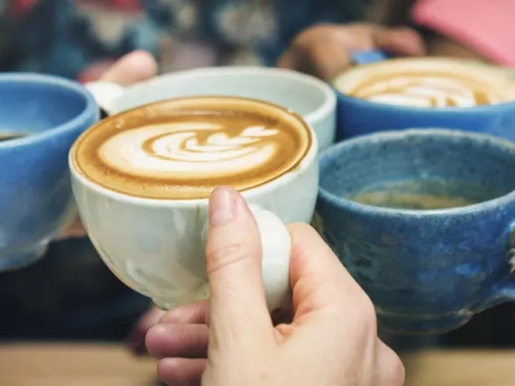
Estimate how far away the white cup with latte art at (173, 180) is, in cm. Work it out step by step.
Endpoints: (72, 192), (316, 192)
Real span ≈ 11.5 cm
Span in the image = 316 − 72 = 244 px
Focal length ≈ 810 px
Distance = focal length × real span / span in the image = 810 × 11.5 / 244 = 38.2 cm
